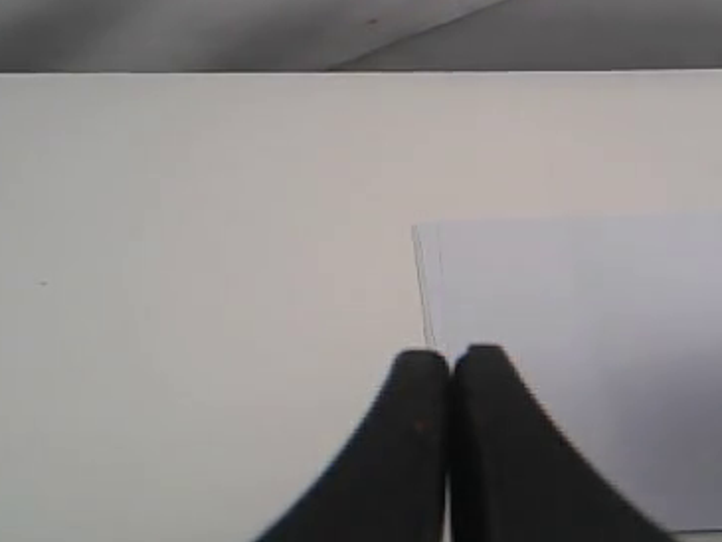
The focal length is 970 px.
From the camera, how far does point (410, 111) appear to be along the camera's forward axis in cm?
67.4

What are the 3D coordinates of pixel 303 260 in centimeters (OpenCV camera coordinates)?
(-3.1, -0.6, 53.2)

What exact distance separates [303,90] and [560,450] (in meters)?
0.635

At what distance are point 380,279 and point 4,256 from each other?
0.203 m

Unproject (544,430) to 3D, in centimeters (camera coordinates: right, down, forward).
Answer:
(1.8, 1.5, 9.3)

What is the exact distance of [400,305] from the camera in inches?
19.52

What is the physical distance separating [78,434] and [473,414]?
14.32 inches

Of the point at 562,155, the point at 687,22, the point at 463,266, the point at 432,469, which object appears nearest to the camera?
the point at 432,469

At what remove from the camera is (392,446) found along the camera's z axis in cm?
9.2

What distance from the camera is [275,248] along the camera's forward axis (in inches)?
21.32

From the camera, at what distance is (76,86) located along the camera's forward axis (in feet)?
2.350

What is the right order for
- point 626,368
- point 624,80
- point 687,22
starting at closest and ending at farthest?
1. point 626,368
2. point 624,80
3. point 687,22

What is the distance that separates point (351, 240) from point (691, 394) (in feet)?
0.664

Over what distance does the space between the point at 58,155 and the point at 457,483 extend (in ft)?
1.885

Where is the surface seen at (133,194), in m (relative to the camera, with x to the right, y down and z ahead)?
(-0.135, -0.046, 0.592)

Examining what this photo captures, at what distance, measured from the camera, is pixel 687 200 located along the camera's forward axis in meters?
0.569

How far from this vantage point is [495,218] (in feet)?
1.832

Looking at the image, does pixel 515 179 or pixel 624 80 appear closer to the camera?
pixel 515 179

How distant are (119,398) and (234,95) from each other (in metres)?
0.310

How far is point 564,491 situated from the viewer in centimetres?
8.3

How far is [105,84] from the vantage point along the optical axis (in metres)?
0.719

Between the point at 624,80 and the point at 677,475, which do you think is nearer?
the point at 677,475
